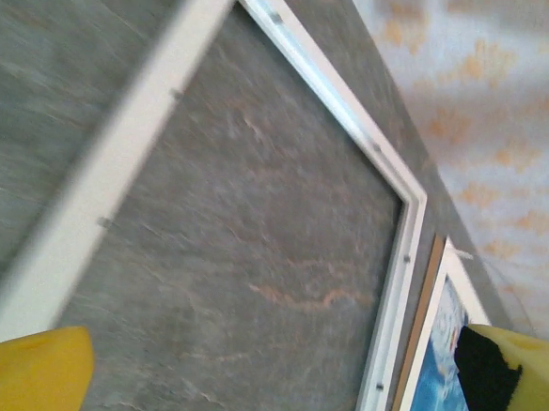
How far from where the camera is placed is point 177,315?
23.0 centimetres

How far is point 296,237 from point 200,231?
0.317ft

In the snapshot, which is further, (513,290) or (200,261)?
(513,290)

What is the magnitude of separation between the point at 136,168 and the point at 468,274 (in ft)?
1.942

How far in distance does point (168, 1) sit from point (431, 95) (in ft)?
1.098

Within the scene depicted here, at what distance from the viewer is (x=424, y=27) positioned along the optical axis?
389mm

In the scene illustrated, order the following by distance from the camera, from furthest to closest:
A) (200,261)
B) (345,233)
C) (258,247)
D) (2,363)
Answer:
(345,233) > (258,247) > (200,261) > (2,363)

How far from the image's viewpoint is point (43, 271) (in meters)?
0.159

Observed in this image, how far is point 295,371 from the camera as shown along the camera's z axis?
0.306m

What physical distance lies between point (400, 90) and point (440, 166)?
14.1 cm

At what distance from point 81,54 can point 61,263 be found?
112 mm

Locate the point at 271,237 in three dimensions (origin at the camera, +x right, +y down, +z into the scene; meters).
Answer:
(-0.003, 0.026, 0.291)

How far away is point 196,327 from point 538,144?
0.449m

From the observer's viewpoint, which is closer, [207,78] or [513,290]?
[207,78]

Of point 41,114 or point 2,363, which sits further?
point 41,114

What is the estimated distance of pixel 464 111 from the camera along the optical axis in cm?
44.8

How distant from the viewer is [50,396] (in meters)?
0.078

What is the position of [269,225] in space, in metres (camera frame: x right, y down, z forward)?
(-0.004, 0.016, 0.291)

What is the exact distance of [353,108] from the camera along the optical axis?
1.123 ft

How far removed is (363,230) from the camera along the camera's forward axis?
389 mm

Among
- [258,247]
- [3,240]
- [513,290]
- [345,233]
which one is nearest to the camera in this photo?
[3,240]

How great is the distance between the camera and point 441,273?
0.530m

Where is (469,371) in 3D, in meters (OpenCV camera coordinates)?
(0.046, 0.039, 0.088)
